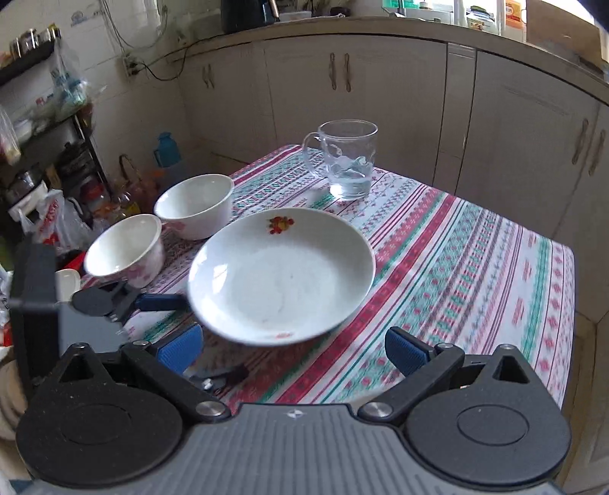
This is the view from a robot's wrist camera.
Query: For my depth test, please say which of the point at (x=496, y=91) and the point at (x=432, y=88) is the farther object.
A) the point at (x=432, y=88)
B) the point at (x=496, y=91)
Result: A) the point at (x=432, y=88)
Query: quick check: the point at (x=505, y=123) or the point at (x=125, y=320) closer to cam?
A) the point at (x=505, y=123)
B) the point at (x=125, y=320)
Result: B) the point at (x=125, y=320)
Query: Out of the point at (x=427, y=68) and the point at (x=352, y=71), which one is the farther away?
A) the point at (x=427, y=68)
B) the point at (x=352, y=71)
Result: B) the point at (x=352, y=71)
